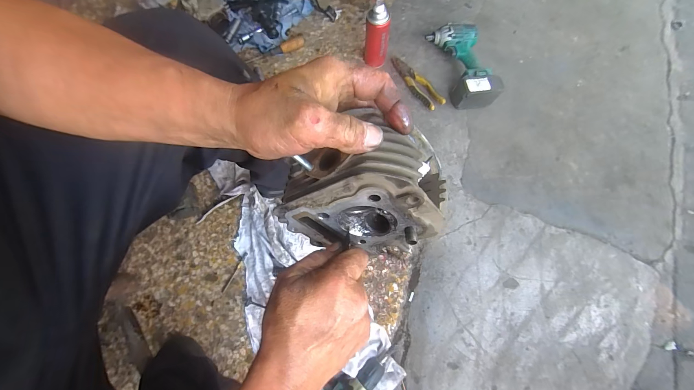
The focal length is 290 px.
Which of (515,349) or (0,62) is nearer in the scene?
(0,62)

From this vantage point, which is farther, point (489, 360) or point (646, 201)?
point (646, 201)

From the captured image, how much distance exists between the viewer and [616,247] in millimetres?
747

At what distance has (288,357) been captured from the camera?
213 mm

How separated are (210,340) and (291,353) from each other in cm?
51.3

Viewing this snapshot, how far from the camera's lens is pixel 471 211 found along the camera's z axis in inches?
27.82

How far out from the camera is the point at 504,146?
768 mm

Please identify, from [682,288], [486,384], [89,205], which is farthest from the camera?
[682,288]

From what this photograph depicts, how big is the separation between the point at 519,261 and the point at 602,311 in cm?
23.7

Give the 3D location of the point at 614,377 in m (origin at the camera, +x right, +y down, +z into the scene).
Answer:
(0.630, 0.429, 0.685)

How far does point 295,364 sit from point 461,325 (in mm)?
535

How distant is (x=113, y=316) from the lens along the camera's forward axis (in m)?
0.634

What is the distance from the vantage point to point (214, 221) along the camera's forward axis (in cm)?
69.6

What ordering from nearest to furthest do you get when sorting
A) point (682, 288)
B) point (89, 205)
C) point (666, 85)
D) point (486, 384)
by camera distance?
point (89, 205) < point (486, 384) < point (682, 288) < point (666, 85)

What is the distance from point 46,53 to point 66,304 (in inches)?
9.50

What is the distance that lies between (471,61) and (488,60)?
0.097 meters

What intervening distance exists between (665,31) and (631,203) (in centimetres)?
70.5

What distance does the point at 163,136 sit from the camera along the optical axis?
0.755 feet

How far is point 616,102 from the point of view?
2.875 ft

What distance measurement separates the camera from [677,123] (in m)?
0.889

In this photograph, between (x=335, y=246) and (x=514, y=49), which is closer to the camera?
(x=335, y=246)

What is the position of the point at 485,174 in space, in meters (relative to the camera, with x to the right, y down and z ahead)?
(0.353, -0.052, 0.741)

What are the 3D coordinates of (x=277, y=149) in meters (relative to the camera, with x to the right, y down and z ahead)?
(-0.046, -0.031, 0.194)
